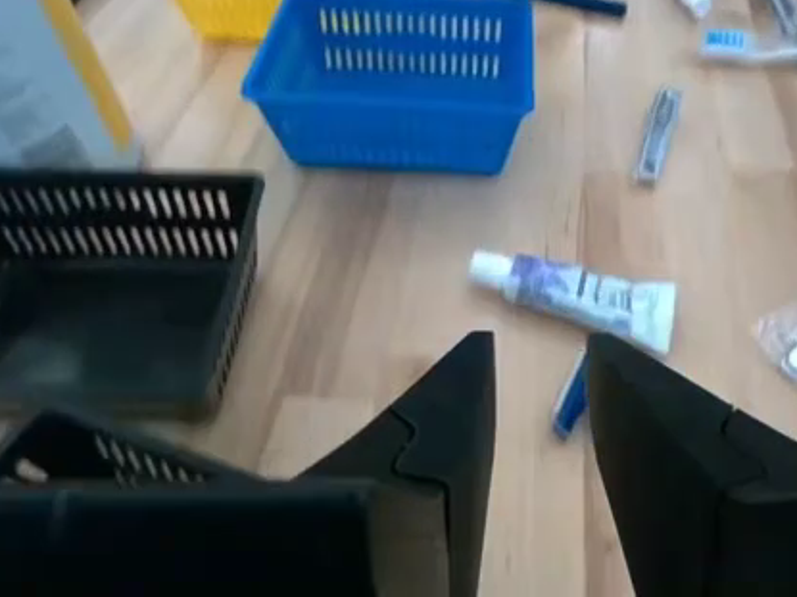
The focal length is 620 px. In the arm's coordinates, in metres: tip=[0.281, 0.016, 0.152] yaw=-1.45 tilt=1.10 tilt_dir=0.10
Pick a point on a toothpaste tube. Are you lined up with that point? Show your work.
Toothpaste tube: at (577, 296)
Where the gripper would land, going straight down: below the image
Gap right in the image ≈ 0.038 m
Gap up in the image ≈ 0.128 m
Image right, in the arm's axes = (cos(yaw), sin(yaw)) = (cos(-1.45), sin(-1.45)) = (0.121, -0.993)
Image up, in the arm's axes = (-sin(yaw), cos(yaw)) = (0.993, 0.121)
Move = gap right * image right + gap up * image up = 0.038 * (0.121, -0.993) + 0.128 * (0.993, 0.121) = (0.132, -0.022) m
Target = tip + move = (0.281, 0.016) + (0.132, -0.022) = (0.413, -0.006) m
Length of the move = sqrt(0.132^2 + (-0.022)^2) = 0.134 m
Lined up (within 0.02 m)? 0.134 >= 0.02, so no
